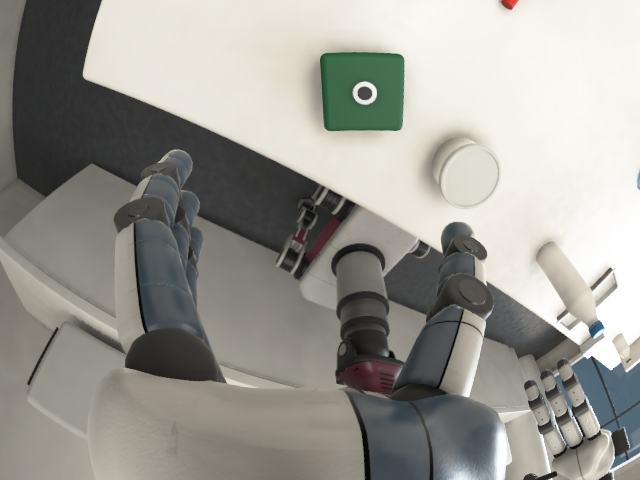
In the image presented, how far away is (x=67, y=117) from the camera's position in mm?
1055

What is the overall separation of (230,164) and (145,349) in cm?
141.5

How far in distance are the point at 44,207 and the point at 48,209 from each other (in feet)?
0.11

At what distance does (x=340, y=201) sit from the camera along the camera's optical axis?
2.843ft

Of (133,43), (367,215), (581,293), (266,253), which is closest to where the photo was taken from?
(133,43)

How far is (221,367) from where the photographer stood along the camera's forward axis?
92.3 cm

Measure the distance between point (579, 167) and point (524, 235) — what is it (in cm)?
20.0

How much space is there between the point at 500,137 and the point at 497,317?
242.9 centimetres

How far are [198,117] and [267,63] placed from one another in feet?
0.44

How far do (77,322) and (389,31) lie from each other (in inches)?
55.57

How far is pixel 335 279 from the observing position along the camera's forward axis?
101.1 cm

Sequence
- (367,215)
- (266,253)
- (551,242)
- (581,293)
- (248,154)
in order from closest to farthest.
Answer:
(581,293), (551,242), (367,215), (248,154), (266,253)

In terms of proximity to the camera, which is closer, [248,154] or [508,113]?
[508,113]

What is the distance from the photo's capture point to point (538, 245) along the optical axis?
47.8 centimetres

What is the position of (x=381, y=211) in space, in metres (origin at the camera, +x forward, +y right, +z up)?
(0.448, 0.105, 0.049)

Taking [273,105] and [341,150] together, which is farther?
[341,150]

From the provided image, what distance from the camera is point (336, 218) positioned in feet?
3.04

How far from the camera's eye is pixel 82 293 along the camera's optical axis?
0.77m

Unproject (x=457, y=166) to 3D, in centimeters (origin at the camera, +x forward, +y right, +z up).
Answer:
(32.9, 19.1, 10.2)

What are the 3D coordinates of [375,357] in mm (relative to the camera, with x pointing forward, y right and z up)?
(568, 128, -271)

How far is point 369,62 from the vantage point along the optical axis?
0.26 metres

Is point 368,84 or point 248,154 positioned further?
point 248,154

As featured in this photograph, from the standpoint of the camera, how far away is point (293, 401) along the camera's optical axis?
34 mm
